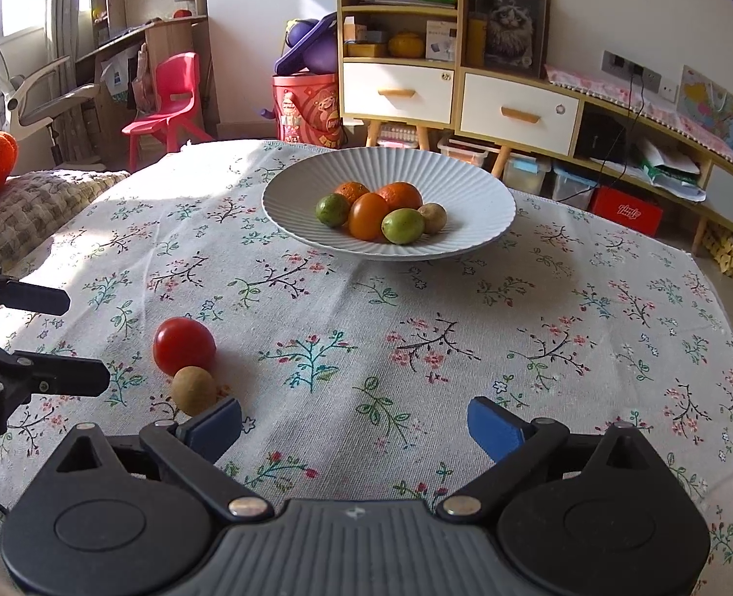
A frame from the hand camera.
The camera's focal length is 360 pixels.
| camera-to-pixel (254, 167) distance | 0.42m |
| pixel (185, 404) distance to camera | 0.16m |
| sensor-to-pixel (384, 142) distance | 1.19m |
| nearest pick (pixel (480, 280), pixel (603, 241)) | pixel (480, 280) |
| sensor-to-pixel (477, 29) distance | 0.90m |
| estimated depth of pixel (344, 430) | 0.17m |
